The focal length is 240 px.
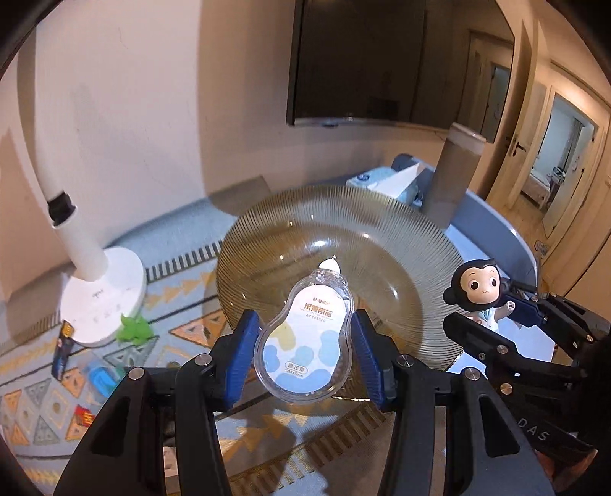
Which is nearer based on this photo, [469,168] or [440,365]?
[440,365]

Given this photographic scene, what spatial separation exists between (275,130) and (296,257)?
21.2 centimetres

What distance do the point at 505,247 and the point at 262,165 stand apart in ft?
1.572

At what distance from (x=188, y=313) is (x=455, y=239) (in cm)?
46.2

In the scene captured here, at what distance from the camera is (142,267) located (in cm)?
25.3

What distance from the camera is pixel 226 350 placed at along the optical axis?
8.1 cm

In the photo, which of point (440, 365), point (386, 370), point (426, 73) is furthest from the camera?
point (426, 73)

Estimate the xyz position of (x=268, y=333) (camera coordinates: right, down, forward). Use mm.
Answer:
(-18, 39, 112)

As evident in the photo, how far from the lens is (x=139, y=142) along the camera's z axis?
0.753 ft

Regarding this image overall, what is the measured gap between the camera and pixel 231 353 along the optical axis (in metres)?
0.080

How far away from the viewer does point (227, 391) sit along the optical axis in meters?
0.064

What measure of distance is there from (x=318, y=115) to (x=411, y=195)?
251 millimetres

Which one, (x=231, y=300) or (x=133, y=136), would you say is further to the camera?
(x=133, y=136)

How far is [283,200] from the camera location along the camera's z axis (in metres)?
0.286

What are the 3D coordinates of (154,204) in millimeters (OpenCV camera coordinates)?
(-229, -77, 303)

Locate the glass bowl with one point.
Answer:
[382, 244]

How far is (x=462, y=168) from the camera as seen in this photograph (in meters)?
0.302

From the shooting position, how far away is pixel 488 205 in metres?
0.343
